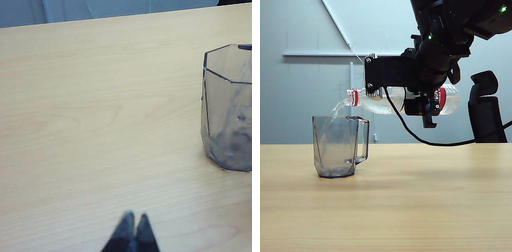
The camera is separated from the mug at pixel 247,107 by 0.243 meters.
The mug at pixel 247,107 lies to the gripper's right.
